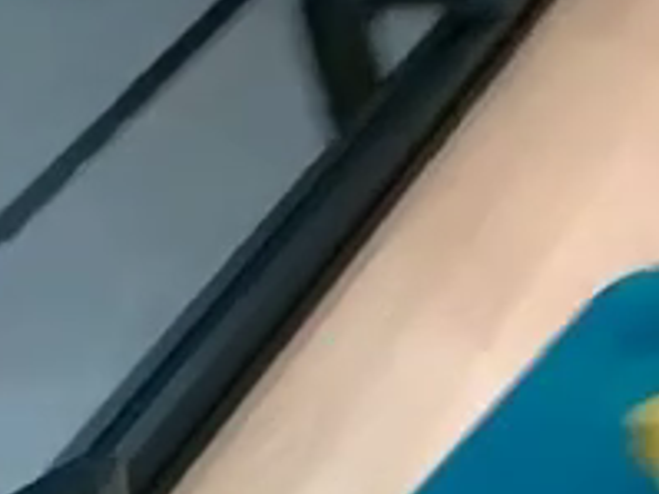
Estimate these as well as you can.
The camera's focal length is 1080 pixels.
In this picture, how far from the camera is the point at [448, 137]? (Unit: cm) ~34.7 centimetres
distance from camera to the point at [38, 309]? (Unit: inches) ~68.0 inches
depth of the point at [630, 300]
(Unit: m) ~0.195 metres
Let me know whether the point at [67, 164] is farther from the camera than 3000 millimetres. no
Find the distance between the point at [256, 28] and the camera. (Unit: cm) ~221.8 centimetres
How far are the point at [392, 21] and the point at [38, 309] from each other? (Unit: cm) ~145.4 centimetres
